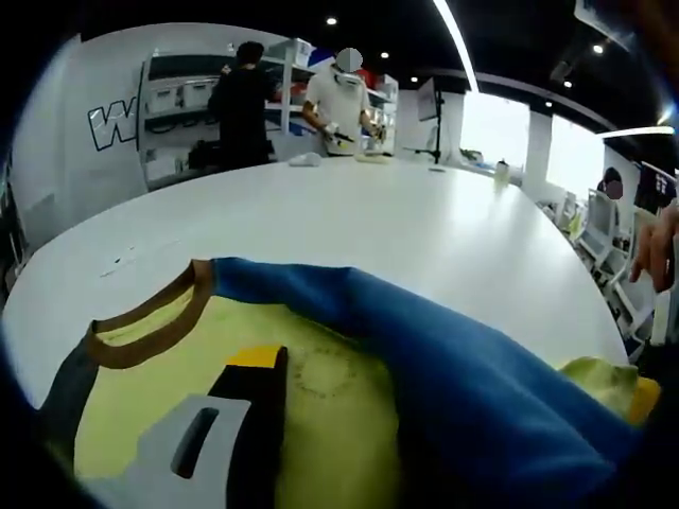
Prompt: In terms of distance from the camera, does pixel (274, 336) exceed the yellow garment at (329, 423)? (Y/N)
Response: Y

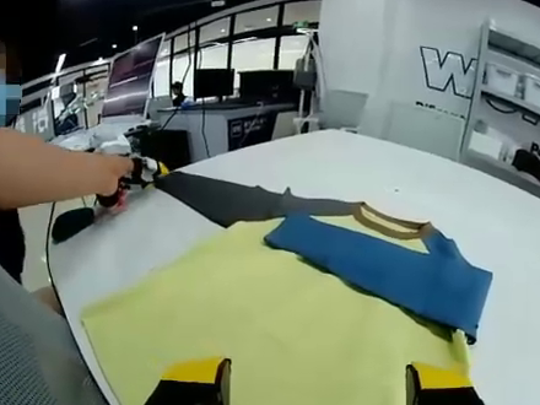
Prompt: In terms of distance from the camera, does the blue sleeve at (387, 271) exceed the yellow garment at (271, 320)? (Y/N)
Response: Y

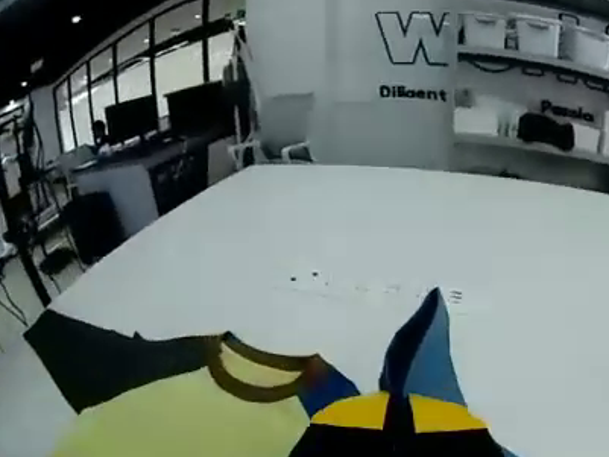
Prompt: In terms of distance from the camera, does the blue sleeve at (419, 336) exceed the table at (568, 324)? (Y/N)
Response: N

